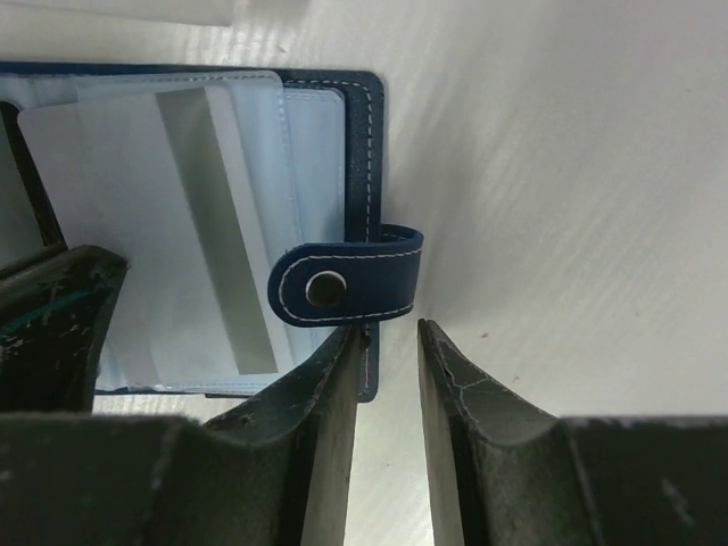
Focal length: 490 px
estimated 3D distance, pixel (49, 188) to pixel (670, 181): 0.17 metres
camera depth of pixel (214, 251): 0.14 metres
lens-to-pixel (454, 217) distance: 0.14 metres
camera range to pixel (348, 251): 0.12 metres
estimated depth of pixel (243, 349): 0.16 metres
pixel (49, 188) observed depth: 0.14 metres
